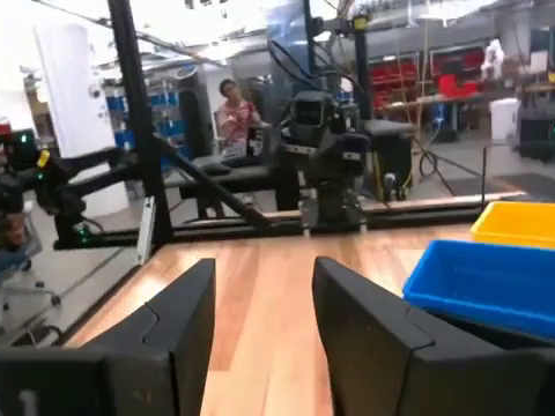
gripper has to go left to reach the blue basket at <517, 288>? no
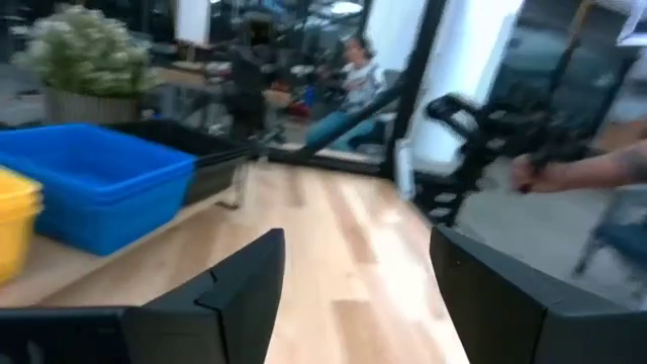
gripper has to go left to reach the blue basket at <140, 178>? yes
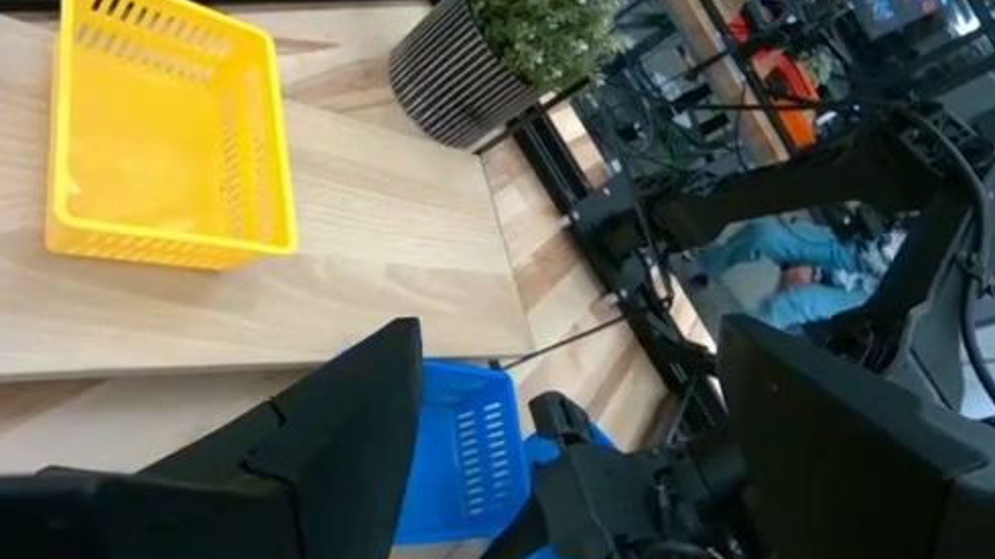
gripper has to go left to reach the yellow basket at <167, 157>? yes
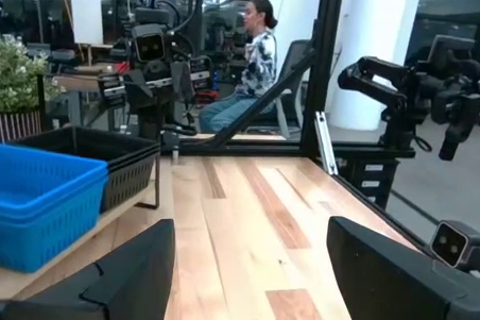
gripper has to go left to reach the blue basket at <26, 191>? yes
